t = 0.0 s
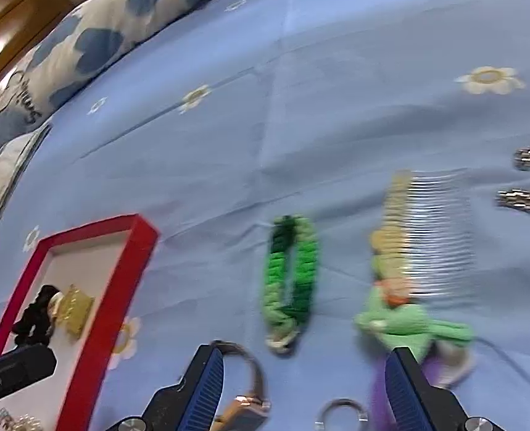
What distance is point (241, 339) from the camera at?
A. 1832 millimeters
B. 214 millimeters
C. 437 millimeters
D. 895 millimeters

B. 214 millimeters

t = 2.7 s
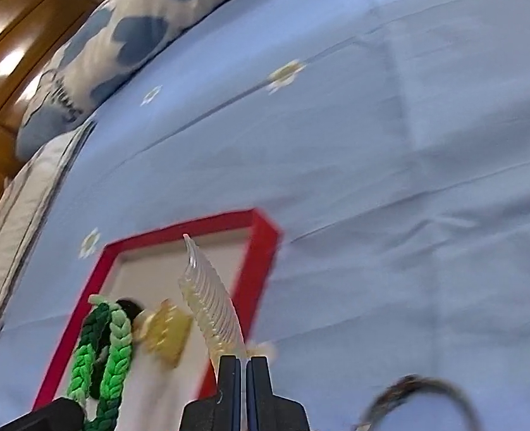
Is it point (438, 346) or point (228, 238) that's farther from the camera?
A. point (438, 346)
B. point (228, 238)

B. point (228, 238)

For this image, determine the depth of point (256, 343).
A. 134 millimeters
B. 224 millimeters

B. 224 millimeters

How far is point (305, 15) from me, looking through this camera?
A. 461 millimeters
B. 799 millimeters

A. 461 millimeters

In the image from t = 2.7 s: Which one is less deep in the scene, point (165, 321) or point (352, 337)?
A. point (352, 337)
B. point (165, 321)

A. point (352, 337)

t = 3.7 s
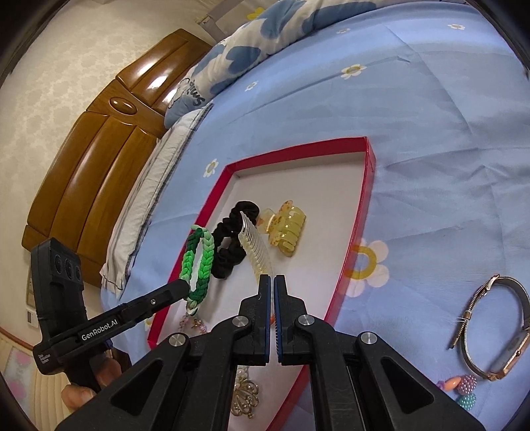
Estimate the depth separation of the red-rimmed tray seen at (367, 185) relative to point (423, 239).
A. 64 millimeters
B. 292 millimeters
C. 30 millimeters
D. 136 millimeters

C. 30 millimeters

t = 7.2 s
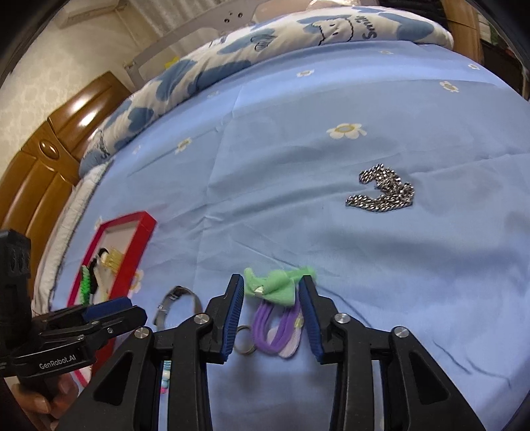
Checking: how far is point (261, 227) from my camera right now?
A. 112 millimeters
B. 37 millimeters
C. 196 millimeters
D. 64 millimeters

C. 196 millimeters

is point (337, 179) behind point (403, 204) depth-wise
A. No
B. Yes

B. Yes

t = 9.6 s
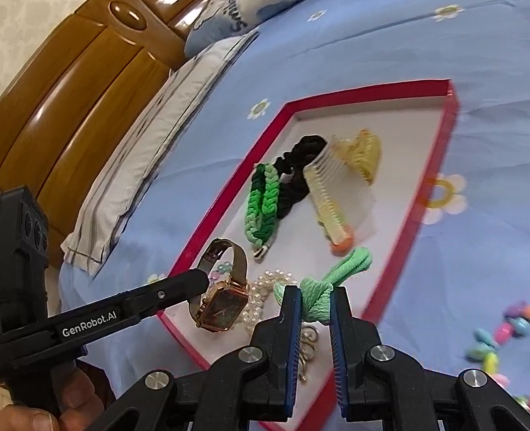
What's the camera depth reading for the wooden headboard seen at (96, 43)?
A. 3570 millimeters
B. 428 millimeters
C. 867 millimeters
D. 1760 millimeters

C. 867 millimeters

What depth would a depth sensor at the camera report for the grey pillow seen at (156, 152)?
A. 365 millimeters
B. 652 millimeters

B. 652 millimeters

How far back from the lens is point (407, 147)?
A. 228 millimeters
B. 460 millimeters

A. 228 millimeters

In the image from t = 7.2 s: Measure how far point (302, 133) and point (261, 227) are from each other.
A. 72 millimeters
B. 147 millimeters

B. 147 millimeters

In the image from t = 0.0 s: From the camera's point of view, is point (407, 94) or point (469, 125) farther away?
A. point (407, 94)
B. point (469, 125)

A. point (407, 94)

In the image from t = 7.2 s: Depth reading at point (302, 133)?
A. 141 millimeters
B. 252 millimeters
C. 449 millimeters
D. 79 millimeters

B. 252 millimeters

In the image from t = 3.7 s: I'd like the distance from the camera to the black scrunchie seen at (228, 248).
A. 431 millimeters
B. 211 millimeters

B. 211 millimeters

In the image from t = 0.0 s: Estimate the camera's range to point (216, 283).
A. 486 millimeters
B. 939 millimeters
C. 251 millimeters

C. 251 millimeters

